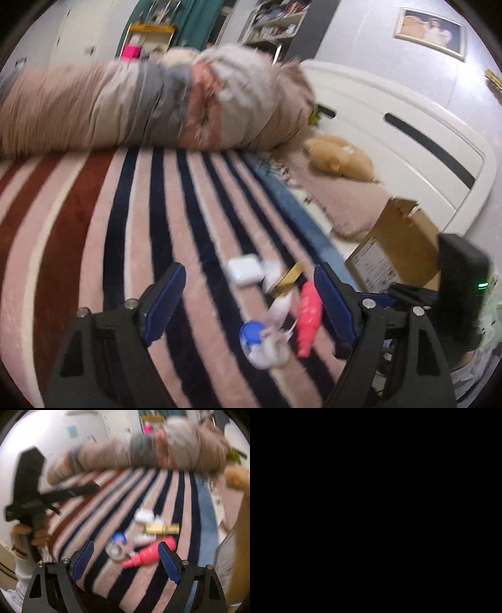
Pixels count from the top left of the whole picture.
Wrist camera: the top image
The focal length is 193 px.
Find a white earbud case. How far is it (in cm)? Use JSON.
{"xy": [245, 269], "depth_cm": 25.9}
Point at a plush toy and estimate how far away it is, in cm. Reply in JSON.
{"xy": [338, 158], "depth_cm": 52.1}
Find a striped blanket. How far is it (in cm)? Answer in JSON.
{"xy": [94, 220], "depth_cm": 23.1}
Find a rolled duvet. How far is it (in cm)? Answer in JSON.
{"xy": [141, 103], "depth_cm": 34.8}
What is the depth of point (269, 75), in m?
0.449
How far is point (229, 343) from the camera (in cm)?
18.1
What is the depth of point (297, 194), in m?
0.536
